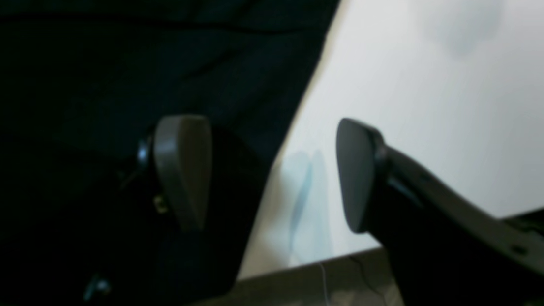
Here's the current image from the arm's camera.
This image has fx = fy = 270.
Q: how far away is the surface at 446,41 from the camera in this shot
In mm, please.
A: 137 mm
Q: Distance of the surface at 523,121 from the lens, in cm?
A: 14.6 cm
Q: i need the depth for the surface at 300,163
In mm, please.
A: 123 mm
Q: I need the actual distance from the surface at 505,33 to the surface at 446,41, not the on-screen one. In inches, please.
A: 1.5 in
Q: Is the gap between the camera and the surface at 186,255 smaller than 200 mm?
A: Yes
